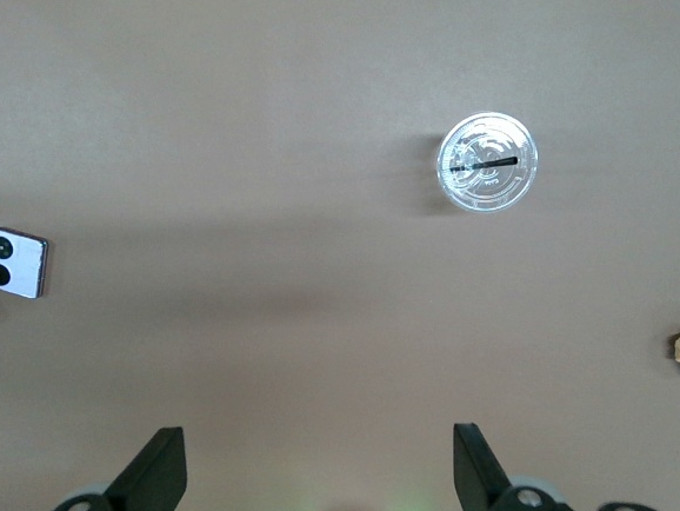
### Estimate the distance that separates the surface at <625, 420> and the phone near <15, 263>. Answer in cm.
Roughly 89.4 centimetres.

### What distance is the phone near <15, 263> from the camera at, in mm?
Roughly 632 millimetres.

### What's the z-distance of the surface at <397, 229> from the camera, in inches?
Roughly 23.9 inches.

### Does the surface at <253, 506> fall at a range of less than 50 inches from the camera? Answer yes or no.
Yes.

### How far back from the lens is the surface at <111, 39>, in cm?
Roughly 58.1 centimetres.

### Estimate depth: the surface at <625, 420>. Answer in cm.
Roughly 64.4 centimetres.

